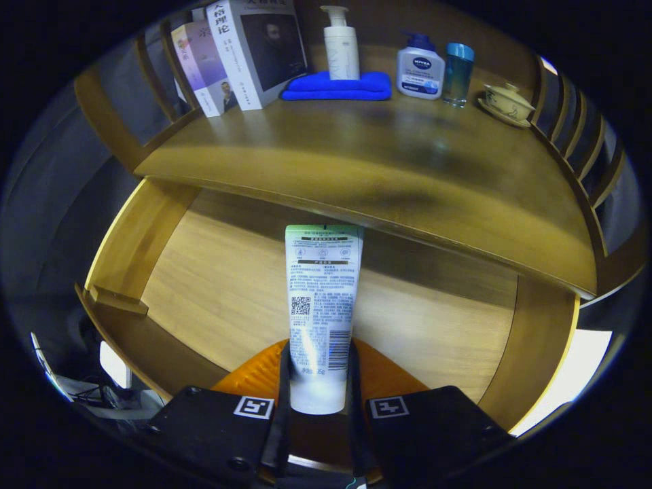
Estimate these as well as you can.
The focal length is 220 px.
depth check: pixel 217,132 beyond pixel 490,224? Yep.
quick q: pixel 392,208 under 7 centimetres from the cam? Nope.
If I'm looking through this camera, how far away is pixel 471,221? 11.9 centimetres.
Please tell me whether pixel 468,216 or pixel 280,179 is farther from the camera. Pixel 280,179.
At what distance from the camera does pixel 346,171 appear? 14.8 centimetres.
